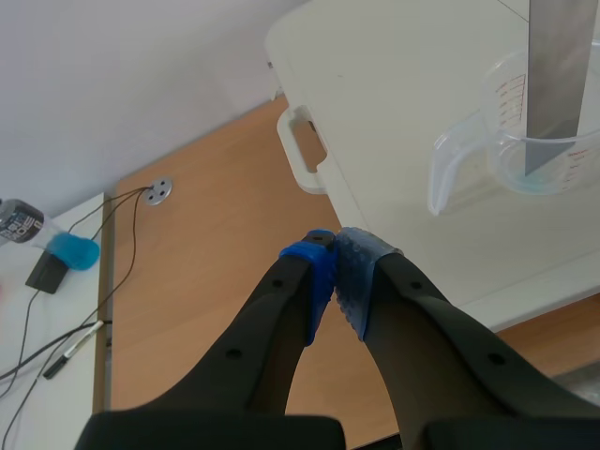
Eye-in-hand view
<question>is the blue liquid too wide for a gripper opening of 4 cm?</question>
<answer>yes</answer>
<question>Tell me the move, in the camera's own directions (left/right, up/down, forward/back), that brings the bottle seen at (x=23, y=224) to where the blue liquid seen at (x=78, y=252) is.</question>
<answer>right by 3 cm, then down by 5 cm, then forward by 11 cm</answer>
